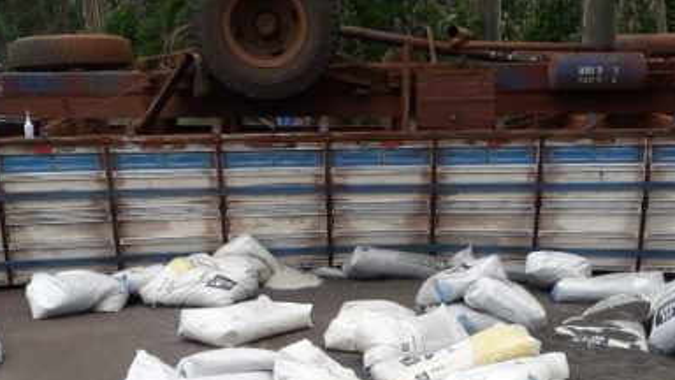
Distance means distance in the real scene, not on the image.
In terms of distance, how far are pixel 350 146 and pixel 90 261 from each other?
221 centimetres

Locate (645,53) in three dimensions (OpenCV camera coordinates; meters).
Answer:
(2.60, -1.15, 8.11)

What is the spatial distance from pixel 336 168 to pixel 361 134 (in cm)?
32

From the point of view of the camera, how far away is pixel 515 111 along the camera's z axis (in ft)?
26.5

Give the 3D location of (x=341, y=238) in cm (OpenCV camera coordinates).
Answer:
(4, 39, 768)

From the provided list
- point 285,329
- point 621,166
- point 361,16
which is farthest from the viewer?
point 361,16

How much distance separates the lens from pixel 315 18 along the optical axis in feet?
24.8

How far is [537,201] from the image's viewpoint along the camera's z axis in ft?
24.6

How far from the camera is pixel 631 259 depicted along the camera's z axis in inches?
292

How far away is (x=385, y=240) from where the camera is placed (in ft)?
25.2

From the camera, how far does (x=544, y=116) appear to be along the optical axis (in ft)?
28.4

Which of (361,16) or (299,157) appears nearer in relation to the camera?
(299,157)

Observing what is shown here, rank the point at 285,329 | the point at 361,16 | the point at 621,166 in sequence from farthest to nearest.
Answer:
the point at 361,16 > the point at 621,166 > the point at 285,329

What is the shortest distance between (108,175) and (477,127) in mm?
2967

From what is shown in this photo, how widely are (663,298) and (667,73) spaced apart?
2861 mm

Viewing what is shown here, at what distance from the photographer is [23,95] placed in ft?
26.7

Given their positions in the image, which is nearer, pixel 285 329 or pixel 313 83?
pixel 285 329

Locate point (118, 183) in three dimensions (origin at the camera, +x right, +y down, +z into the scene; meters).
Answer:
(-1.68, -0.04, 7.53)

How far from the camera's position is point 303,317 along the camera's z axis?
6114 mm

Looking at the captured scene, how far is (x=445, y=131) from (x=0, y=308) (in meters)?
3.62

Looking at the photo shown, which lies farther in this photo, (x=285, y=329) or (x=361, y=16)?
(x=361, y=16)

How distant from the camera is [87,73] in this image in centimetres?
828

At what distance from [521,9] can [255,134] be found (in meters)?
16.2
